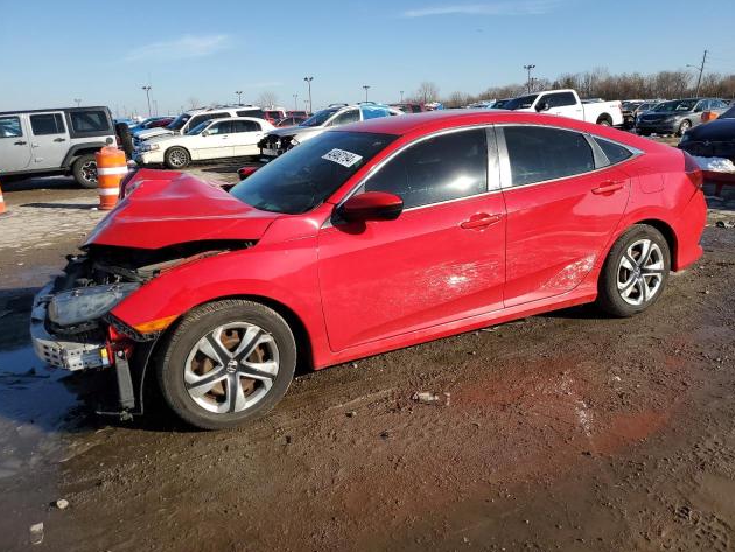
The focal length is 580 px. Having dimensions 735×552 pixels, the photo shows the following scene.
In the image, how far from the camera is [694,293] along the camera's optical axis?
17.3 feet

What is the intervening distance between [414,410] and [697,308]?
2942 millimetres

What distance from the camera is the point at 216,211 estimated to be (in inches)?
136

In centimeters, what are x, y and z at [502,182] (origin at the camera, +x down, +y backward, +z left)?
(-64, -394, -92)

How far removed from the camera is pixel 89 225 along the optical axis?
955 cm

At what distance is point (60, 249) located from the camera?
7899 millimetres

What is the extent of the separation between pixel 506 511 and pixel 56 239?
8.06 metres

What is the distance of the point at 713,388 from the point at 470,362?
151cm

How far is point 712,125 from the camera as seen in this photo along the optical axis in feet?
37.3

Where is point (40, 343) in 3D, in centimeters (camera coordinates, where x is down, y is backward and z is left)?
(37, -312, 177)

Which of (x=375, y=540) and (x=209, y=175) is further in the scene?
(x=209, y=175)

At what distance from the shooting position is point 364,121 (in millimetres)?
4578

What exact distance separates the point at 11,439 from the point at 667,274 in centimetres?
484

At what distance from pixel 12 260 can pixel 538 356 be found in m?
6.59

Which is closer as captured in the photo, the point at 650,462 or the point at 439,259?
the point at 650,462

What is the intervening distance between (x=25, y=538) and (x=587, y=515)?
245 cm

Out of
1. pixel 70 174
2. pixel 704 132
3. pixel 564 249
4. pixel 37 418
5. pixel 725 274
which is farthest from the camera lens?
pixel 70 174

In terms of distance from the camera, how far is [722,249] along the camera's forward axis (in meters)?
6.75

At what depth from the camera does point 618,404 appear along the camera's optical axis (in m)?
3.46

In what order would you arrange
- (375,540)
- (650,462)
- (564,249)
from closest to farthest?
(375,540)
(650,462)
(564,249)

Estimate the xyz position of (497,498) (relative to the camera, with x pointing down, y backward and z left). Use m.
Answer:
(1.03, -2.67, -0.60)

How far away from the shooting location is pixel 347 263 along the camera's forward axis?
340 cm
